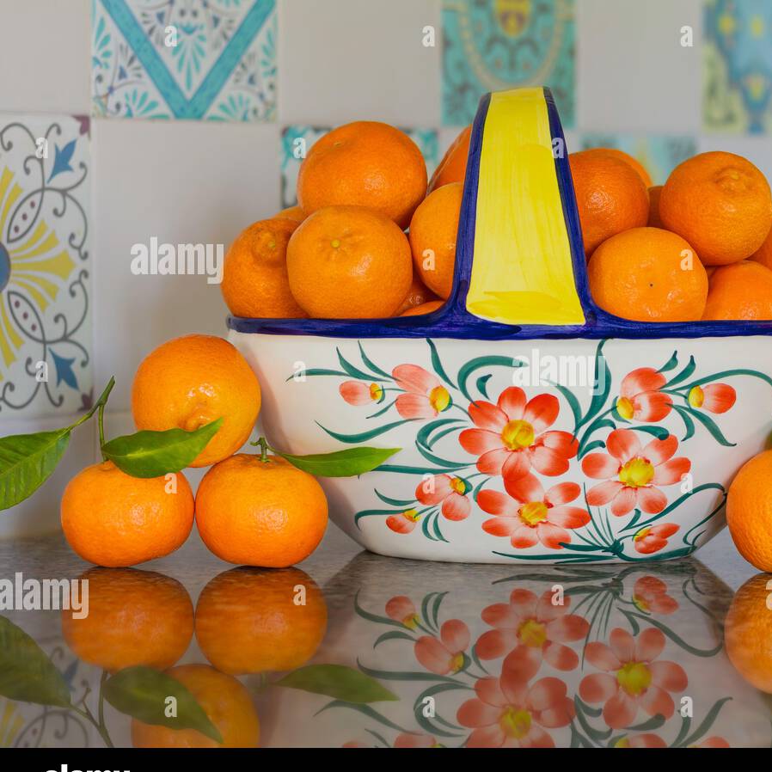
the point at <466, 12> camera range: 120.6 cm
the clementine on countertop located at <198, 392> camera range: 84.9 cm
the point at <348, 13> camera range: 112.2 cm
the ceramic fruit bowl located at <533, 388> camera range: 85.1 cm
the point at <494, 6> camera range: 122.6 cm
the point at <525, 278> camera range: 85.0 cm
